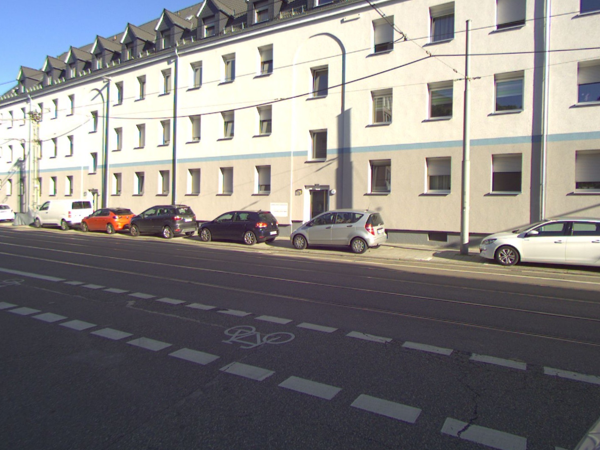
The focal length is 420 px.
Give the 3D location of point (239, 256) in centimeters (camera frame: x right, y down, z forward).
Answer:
(-190, 93, 1295)

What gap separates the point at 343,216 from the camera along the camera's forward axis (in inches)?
647

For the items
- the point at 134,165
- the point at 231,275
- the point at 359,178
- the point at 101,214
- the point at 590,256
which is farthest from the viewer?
the point at 134,165

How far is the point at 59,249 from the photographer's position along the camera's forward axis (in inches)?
548

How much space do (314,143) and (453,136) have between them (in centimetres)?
670

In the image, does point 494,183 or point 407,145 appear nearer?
point 494,183

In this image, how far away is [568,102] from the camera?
15.5m

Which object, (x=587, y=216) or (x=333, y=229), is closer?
(x=587, y=216)

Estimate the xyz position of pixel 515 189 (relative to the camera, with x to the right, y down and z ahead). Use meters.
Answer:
(8.34, -1.35, 16.80)

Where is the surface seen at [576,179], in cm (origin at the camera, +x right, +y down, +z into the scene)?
(982, -158, 1551)

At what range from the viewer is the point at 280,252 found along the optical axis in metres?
14.9

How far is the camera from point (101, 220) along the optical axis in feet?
78.1

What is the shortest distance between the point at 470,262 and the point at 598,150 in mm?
6592

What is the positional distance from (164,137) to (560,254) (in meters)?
22.3

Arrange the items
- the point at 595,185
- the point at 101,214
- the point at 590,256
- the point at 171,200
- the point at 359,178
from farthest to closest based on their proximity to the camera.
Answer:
the point at 171,200 > the point at 101,214 > the point at 359,178 > the point at 595,185 > the point at 590,256

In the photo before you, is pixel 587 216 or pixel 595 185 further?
pixel 595 185

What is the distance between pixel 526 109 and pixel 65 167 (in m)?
31.7

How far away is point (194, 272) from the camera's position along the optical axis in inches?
381

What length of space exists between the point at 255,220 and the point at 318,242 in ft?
10.7

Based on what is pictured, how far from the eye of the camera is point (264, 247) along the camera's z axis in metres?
17.7

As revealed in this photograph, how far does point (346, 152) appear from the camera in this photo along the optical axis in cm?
1982

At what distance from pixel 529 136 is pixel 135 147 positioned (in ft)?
74.7

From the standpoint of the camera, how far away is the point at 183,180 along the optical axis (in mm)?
25163
